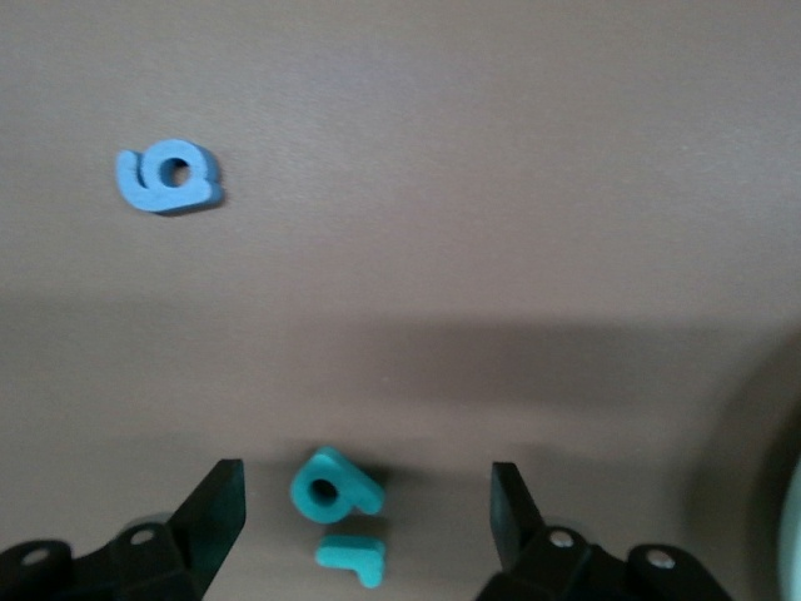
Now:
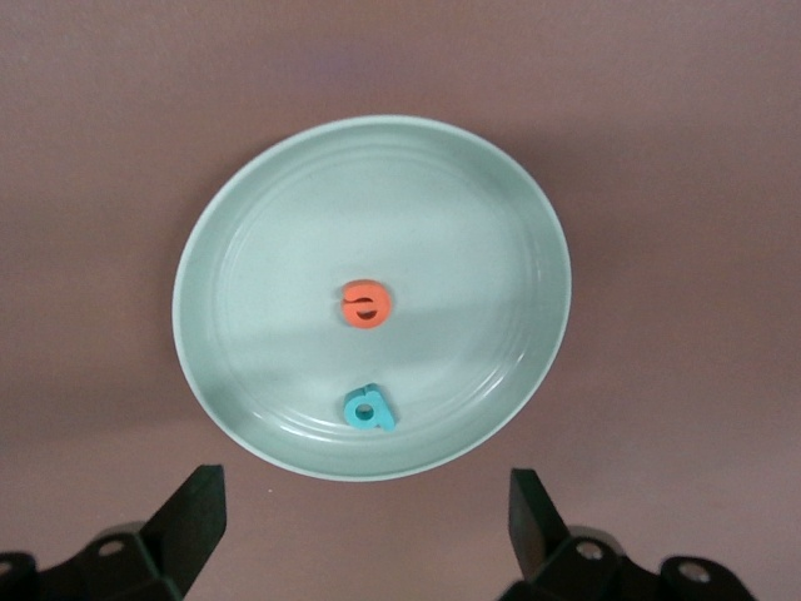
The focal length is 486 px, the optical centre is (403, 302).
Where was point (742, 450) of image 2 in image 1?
out of view
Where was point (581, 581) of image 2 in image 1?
on the gripper
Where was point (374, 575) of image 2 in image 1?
out of view
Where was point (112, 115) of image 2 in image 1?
[746, 217]
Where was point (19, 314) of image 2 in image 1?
[536, 436]
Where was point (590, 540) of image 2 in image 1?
on the gripper
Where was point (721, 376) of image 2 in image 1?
out of view
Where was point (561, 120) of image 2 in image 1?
out of view
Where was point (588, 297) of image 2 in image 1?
out of view
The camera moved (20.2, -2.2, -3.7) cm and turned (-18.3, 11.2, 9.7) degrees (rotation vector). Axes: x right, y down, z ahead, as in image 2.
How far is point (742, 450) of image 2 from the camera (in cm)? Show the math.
Same point in image 1: out of view, so can't triangulate
Estimated depth ≈ 37.1 cm
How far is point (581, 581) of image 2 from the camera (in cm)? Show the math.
Same point in image 1: it moves with the camera, so can't triangulate
Estimated depth ≈ 9.5 cm
